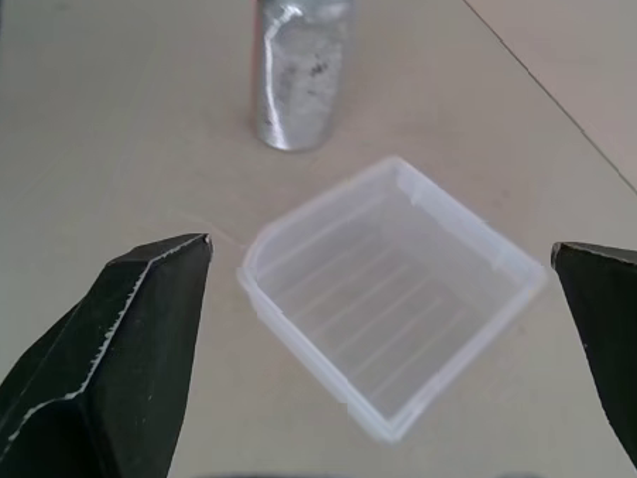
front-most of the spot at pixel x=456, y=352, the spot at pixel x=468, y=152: the spot at pixel x=456, y=352
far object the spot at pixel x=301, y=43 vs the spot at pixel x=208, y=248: the spot at pixel x=301, y=43
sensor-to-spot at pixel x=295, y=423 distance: 241 millimetres
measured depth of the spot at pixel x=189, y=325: 93 millimetres
